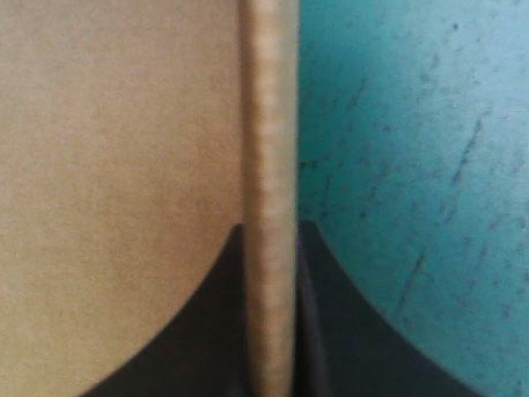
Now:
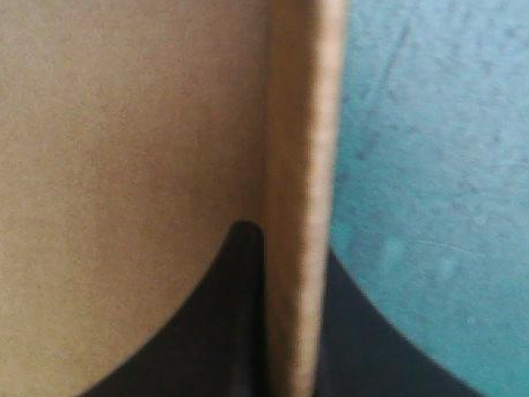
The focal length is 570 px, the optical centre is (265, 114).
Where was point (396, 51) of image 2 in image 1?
[411, 278]
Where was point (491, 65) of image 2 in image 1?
[508, 307]
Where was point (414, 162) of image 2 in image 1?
hidden
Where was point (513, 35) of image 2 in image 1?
out of view
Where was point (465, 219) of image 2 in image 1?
out of view
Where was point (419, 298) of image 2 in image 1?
out of view
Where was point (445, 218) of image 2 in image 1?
out of view
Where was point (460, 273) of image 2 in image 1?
out of view
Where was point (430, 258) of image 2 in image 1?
out of view
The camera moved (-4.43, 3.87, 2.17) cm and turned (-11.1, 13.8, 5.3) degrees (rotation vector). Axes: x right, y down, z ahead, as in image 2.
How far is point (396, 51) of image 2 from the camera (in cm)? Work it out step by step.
Same point in image 1: (411, 278)
Lens distortion: small
Corrected for the turn = (411, 278) rotated by (11.1, -13.8, -5.3) degrees = (277, 153)
Shift in x = 277 - 396 = -119 px
Pixels from centre = 277 - 265 = 12 px
Depth = (focal length * move right - pixels from centre * move ahead) / shift = (570 * (-4.43) - 12 * 2.17) / (-119) = (-2525.1 - 26.04) / (-119) = -2551.14 / (-119) = 21.4 cm
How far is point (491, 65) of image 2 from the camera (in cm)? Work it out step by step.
Same point in image 1: (508, 307)
Lens distortion: small
Corrected for the turn = (508, 307) rotated by (11.1, -13.8, -5.3) degrees = (362, 166)
Shift in x = 362 - 491 = -129 px
Pixels from centre = 362 - 265 = 97 px
Depth = (focal length * move right - pixels from centre * move ahead) / shift = (570 * (-4.43) - 97 * 2.17) / (-129) = (-2525.1 - 210.49) / (-129) = -2735.59 / (-129) = 21.2 cm
